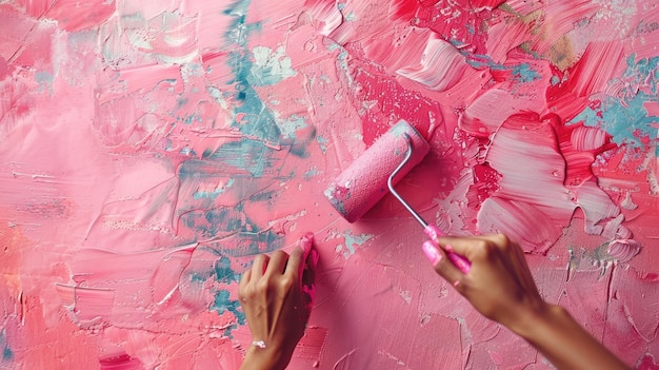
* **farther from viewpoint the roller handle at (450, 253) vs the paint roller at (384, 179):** The paint roller.
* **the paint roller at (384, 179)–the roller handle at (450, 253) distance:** 14.5 cm.
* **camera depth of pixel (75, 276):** 83.6 cm.
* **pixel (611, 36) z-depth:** 78.4 cm.
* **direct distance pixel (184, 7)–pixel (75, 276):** 34.8 cm.
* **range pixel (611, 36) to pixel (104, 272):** 64.8 cm.
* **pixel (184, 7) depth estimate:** 83.2 cm.
